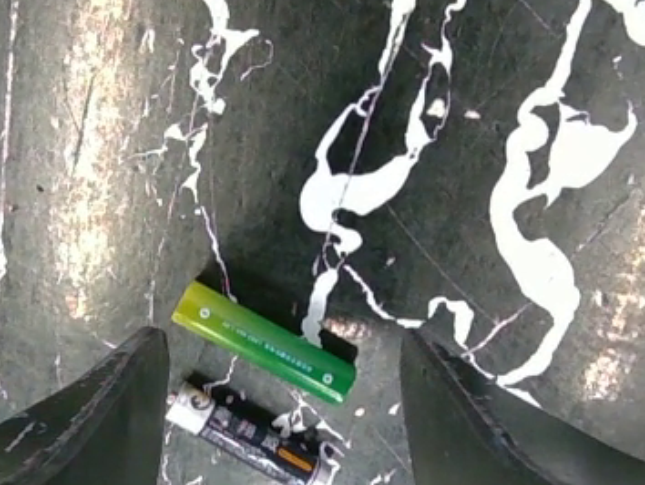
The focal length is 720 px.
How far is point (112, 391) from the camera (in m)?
0.11
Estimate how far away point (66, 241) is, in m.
0.17
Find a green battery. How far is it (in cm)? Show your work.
Position in the image: (204, 312)
Opposite edges: (180, 299), (350, 387)
Span in the image = sqrt((350 - 180)**2 + (387 - 299)**2) = 191 px
True span ~ 4.2 cm
Depth = focal length * true span / span in the image = 720 * 4.2 / 191 = 15.8 cm
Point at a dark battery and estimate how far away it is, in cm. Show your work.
Position in the image: (225, 422)
Opposite edges: (235, 456), (262, 408)
Span in the image = sqrt((262 - 235)**2 + (456 - 408)**2) = 55 px
True span ~ 1.4 cm
Depth = focal length * true span / span in the image = 720 * 1.4 / 55 = 18.3 cm
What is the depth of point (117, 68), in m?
0.15
